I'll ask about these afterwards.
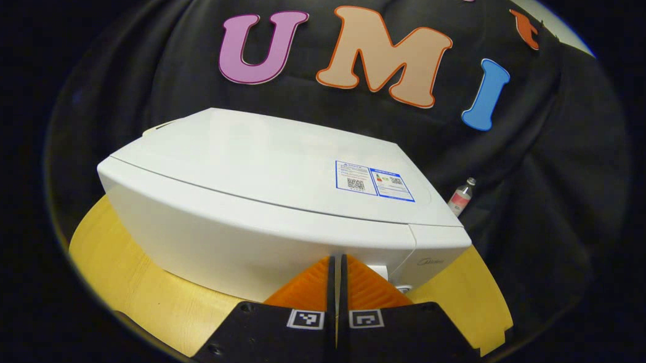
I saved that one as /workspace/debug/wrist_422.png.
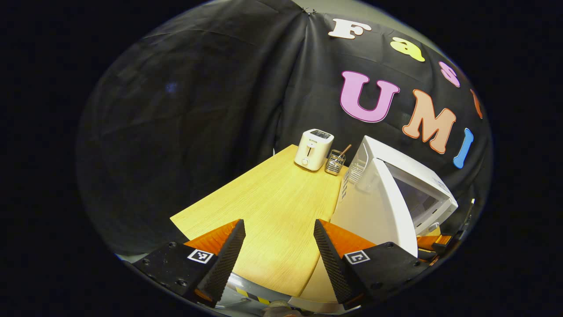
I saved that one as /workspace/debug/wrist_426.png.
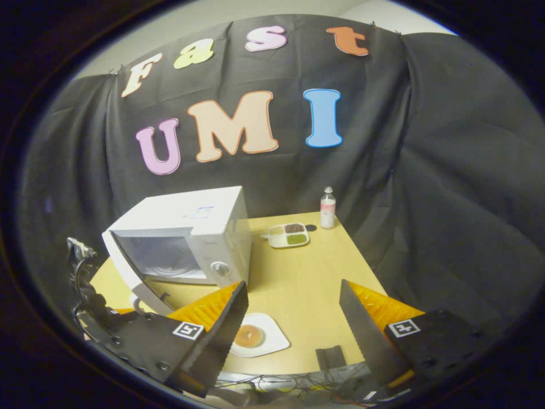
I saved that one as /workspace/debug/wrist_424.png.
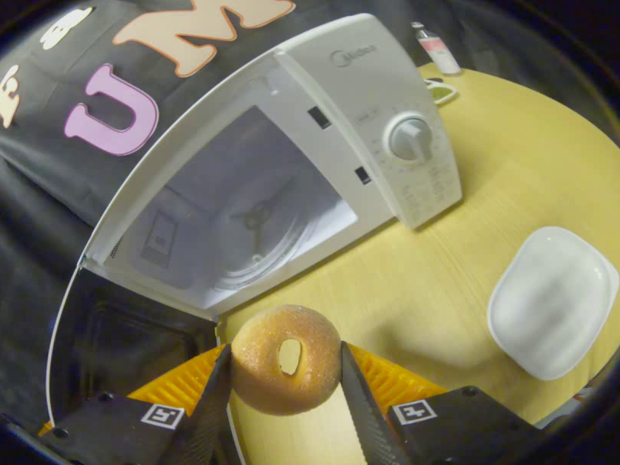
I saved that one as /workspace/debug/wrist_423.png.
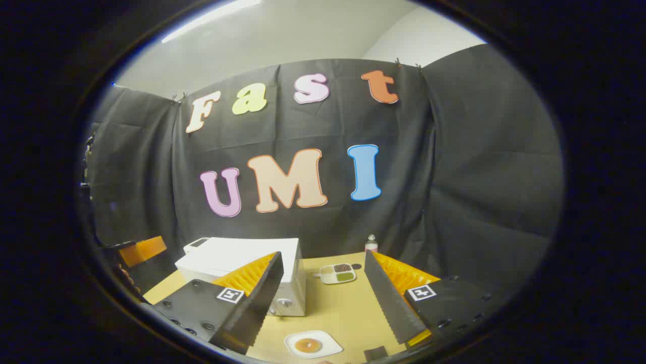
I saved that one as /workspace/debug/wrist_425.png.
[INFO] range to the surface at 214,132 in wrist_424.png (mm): 701
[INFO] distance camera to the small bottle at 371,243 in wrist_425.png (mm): 682
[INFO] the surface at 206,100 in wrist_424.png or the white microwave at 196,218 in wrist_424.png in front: white microwave at 196,218 in wrist_424.png
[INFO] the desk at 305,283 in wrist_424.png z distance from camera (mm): 478
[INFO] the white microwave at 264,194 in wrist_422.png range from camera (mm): 142
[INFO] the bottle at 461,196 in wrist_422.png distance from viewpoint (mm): 449
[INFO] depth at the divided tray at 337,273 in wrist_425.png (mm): 652
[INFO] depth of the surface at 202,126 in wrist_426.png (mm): 428
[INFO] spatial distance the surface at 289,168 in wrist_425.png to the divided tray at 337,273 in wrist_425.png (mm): 625
